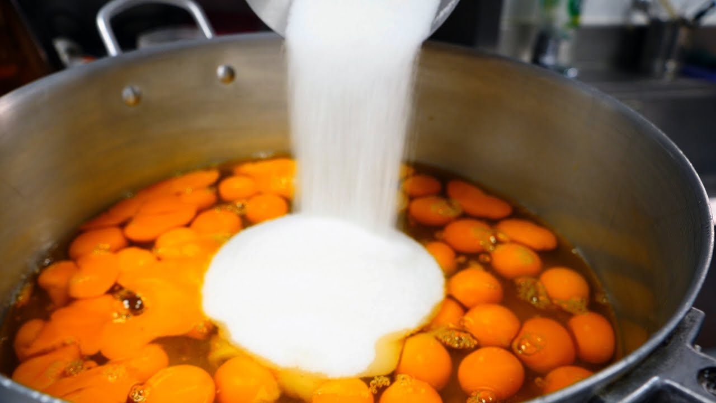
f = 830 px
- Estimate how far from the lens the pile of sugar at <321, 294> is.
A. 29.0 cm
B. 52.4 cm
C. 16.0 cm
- B.
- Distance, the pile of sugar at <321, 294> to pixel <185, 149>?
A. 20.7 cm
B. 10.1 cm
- A.
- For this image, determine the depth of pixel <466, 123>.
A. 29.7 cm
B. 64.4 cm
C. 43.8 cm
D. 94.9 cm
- B.
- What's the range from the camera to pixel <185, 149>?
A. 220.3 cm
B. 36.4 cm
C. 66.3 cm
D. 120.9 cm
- C.
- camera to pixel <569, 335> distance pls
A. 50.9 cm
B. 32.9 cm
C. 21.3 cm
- A.
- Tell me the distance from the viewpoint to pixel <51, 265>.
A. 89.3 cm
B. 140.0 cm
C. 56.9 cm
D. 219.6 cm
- C.
